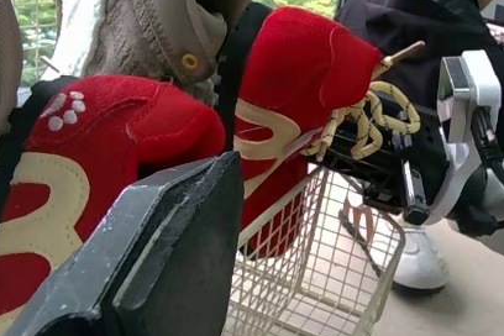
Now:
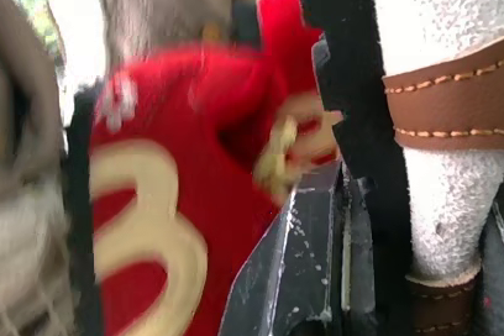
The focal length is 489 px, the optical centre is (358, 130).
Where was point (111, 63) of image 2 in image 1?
[95, 53]
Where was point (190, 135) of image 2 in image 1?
[115, 161]
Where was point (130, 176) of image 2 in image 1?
[49, 180]
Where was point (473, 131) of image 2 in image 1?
moved
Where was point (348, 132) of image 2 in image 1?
moved
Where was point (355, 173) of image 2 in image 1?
moved
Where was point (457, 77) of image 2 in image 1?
moved
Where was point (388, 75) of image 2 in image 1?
moved
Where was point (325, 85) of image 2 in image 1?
moved
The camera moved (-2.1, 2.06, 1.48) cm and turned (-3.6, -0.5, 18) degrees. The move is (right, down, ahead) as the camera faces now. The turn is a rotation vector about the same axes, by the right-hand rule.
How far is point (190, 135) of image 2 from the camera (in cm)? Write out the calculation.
Match in image 1: (115, 161)
Lens distortion: small
With the camera's turn undone = (115, 161) rotated by (3.6, 0.5, -18) degrees = (138, 203)
Disparity in y = 203 − 135 = 68 px
Pixels from centre = 203 − 130 = 73 px
Depth = (focal length × move down − pixels from centre × move ahead) ÷ disparity = (489 × 2.06 − 73 × 1.48) ÷ 68 = (1007.34 − 108.04) ÷ 68 = 899.3 ÷ 68 = 13.2 cm
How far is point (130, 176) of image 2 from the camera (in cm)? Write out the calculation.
Match in image 1: (49, 180)
Lens distortion: too large to triangulate
Depth ≈ 12.6 cm
